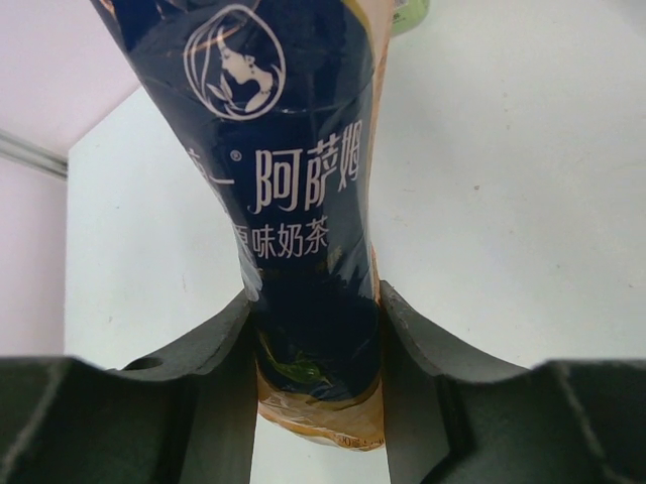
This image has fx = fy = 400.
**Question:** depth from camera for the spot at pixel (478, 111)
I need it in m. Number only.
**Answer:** 0.346

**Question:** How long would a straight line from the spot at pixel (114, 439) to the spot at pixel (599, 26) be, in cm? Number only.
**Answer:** 41.5

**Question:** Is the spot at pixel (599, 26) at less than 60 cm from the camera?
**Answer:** yes

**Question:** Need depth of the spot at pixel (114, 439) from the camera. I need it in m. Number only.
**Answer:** 0.048

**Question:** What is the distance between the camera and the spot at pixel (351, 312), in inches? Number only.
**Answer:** 4.1

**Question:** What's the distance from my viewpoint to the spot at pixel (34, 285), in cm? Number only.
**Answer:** 61.4

